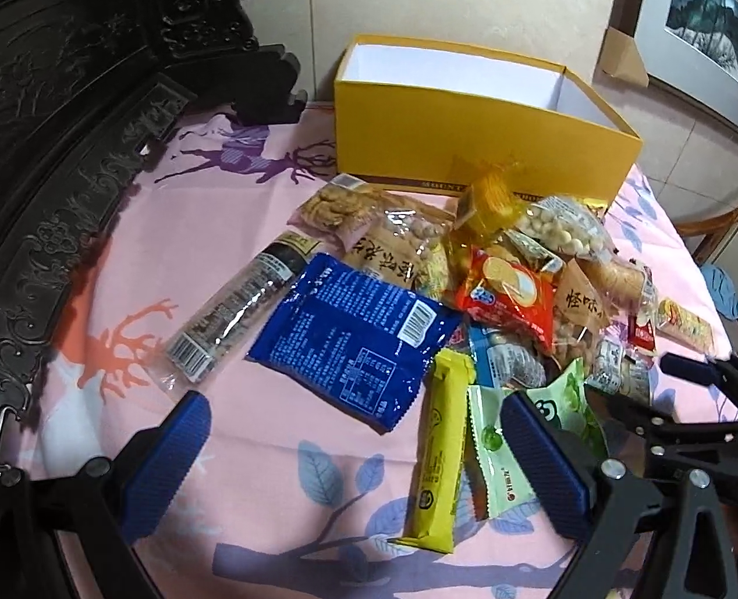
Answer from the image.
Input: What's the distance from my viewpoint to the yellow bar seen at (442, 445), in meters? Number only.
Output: 0.199
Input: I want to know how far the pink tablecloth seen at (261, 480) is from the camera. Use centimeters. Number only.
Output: 19.8
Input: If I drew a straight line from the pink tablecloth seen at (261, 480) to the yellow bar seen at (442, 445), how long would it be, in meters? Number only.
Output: 0.114
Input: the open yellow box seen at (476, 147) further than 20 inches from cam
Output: no
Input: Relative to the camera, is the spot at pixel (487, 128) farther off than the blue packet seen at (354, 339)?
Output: yes
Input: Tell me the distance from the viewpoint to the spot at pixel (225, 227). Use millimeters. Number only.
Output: 327
